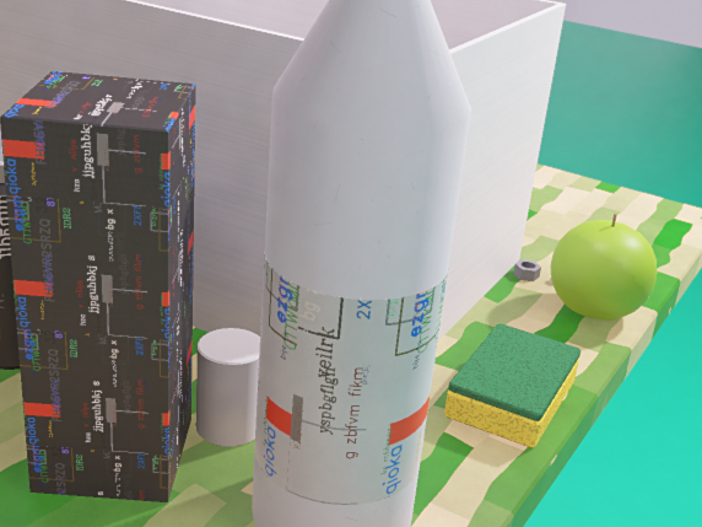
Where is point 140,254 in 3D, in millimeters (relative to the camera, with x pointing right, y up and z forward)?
(-99, 4, 455)

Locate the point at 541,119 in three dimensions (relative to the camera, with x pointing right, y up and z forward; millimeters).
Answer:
(153, 115, 772)

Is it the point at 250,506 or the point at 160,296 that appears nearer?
the point at 160,296

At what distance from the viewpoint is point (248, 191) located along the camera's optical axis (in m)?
0.621

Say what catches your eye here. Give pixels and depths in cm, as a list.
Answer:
- nut (527, 270): 79.6 cm
- cylinder (227, 386): 55.0 cm
- box (103, 280): 46.2 cm
- sponge (512, 385): 60.7 cm

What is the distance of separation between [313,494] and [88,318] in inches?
5.48

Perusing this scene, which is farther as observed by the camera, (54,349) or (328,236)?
(54,349)

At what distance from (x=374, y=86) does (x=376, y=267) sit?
3.06 inches

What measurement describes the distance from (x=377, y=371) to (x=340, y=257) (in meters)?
0.061

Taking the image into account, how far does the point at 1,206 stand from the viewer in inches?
22.30

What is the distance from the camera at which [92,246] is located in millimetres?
454

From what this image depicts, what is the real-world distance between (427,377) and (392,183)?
0.114 m

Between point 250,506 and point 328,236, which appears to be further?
point 250,506

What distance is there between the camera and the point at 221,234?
0.645 m

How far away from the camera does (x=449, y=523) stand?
525mm

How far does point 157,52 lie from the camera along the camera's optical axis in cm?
61.8

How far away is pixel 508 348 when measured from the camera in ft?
2.124

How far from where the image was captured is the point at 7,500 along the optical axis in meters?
0.513
